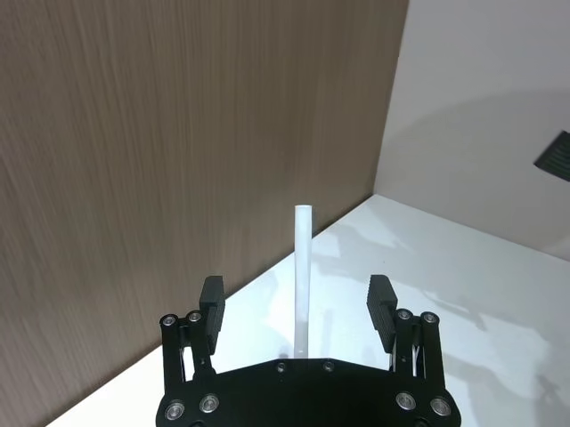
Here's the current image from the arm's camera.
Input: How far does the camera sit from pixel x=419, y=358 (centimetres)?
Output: 14.6 centimetres
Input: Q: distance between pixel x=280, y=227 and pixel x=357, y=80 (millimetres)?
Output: 232 millimetres
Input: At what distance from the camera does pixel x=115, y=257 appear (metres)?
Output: 0.286 metres
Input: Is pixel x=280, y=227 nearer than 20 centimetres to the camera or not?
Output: No
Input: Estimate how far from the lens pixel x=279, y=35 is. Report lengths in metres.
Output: 0.340 metres
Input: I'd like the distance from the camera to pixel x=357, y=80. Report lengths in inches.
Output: 19.2 inches
